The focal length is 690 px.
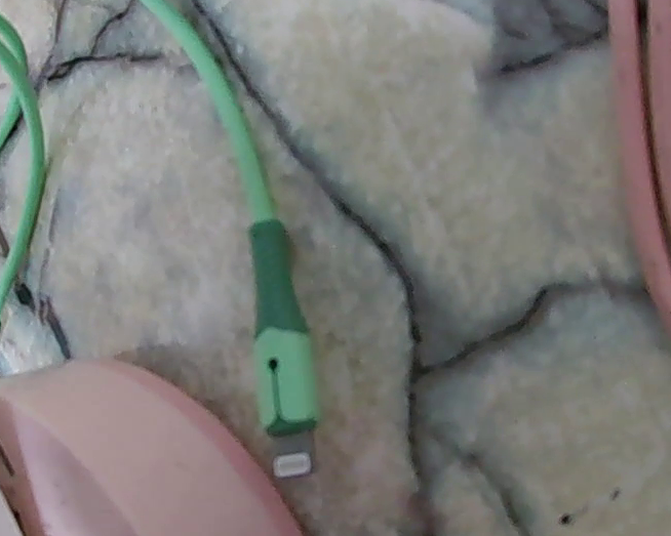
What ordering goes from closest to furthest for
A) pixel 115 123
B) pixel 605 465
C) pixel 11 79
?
pixel 605 465, pixel 115 123, pixel 11 79

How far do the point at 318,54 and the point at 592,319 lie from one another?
0.056 meters

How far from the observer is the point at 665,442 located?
74 millimetres

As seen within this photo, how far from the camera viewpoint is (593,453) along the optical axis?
8.0cm

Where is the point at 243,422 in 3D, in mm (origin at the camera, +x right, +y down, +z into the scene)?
(-15, 27, 116)

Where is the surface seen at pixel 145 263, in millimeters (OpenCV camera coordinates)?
(-36, -1, 130)

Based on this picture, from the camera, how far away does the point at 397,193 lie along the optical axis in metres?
0.095

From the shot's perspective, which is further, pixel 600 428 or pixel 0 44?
pixel 0 44

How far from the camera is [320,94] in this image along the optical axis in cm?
10.2

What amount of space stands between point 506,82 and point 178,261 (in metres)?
0.068

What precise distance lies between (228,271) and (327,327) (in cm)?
2.2

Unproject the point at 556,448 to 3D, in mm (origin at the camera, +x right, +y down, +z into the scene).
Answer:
(29, 23, 83)

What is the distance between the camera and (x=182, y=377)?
12.6cm

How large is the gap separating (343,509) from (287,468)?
1.2 centimetres

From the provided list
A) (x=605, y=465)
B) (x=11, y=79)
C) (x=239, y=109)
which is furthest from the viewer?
(x=11, y=79)

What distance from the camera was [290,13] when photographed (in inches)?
4.08

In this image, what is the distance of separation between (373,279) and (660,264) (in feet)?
0.137

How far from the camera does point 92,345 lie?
143mm

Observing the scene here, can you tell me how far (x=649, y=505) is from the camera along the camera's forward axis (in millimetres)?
76

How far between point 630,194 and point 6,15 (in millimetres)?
159

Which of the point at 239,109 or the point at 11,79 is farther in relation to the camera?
the point at 11,79

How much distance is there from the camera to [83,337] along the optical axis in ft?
0.476

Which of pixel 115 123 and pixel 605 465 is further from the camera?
pixel 115 123
